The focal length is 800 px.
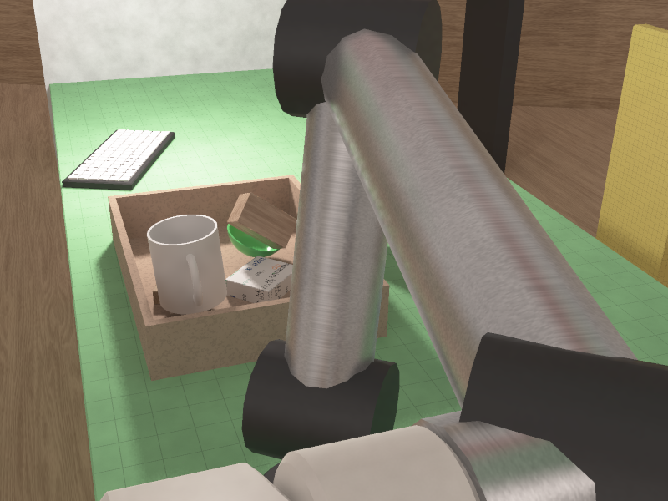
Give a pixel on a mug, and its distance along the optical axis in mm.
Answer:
(187, 264), 994 mm

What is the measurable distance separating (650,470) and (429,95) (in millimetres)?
289

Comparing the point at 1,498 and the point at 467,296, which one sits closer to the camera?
the point at 467,296

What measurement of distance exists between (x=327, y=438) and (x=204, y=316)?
0.337 meters

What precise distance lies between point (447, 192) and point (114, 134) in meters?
1.397

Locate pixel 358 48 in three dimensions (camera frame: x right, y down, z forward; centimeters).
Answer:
(1.7, -14.1, 55.7)

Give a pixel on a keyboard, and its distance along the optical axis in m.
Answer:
(120, 160), 1.548 m

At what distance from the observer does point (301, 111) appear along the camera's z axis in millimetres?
623

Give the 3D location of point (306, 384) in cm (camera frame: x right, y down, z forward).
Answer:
(-2.2, 10.7, 64.2)

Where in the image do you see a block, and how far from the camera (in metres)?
[262, 220], 1.149 metres

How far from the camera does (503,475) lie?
25.8 centimetres

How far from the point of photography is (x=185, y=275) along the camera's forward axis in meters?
1.001

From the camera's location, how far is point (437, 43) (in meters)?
0.629

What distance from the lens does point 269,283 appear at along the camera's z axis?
109.5 centimetres

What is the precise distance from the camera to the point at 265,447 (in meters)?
0.661

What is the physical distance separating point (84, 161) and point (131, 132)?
18.0cm

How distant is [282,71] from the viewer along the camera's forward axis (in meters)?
0.597

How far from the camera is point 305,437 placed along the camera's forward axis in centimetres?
63.8

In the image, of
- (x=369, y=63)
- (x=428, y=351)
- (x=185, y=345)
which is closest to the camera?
(x=369, y=63)

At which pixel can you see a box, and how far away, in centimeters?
[260, 280], 110.1 centimeters

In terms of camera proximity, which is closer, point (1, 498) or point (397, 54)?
point (397, 54)
